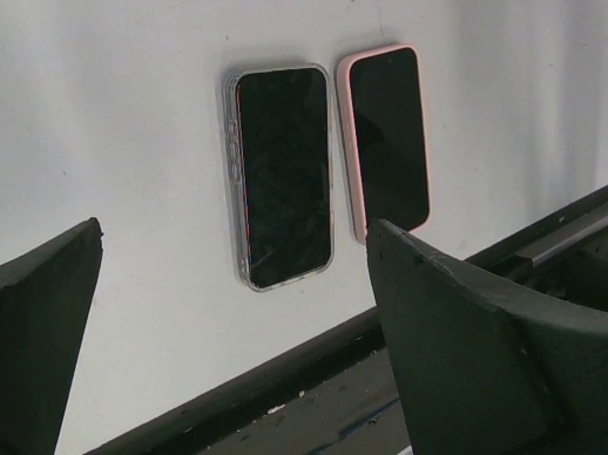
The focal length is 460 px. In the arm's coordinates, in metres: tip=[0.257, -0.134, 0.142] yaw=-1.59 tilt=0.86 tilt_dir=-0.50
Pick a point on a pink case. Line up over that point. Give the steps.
Pink case: at (344, 68)
Spot straight below the gripper: (127, 179)
Error right in the image ≈ 0.152 m
Error up in the image ≈ 0.067 m
Image right, in the arm's axes = (cos(yaw), sin(yaw)) = (cos(-1.59), sin(-1.59)) = (-0.019, -1.000)
Image up, in the arm's axes = (-sin(yaw), cos(yaw)) = (1.000, -0.019)
Move = error right × image right + error up × image up = 0.152 × (-0.019, -1.000) + 0.067 × (1.000, -0.019) = (0.064, -0.153) m
New position = tip + move = (0.257, -0.134) + (0.064, -0.153) = (0.321, -0.287) m
Distance to move = √(0.064² + (-0.153)²) = 0.166 m
Already lined up (within 0.02 m)? 0.166 ≥ 0.02, so no
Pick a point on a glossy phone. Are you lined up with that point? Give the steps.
Glossy phone: at (276, 108)
Spot straight below the gripper: (127, 179)
Error right in the image ≈ 0.096 m
Error up in the image ≈ 0.040 m
Image right, in the arm's axes = (cos(yaw), sin(yaw)) = (cos(-1.59), sin(-1.59)) = (-0.019, -1.000)
Image up, in the arm's axes = (-sin(yaw), cos(yaw)) = (1.000, -0.019)
Move = error right × image right + error up × image up = 0.096 × (-0.019, -1.000) + 0.040 × (1.000, -0.019) = (0.038, -0.097) m
New position = tip + move = (0.257, -0.134) + (0.038, -0.097) = (0.295, -0.231) m
Distance to move = √(0.038² + (-0.097)²) = 0.104 m
Lined up (within 0.02 m)? 0.104 ≥ 0.02, so no
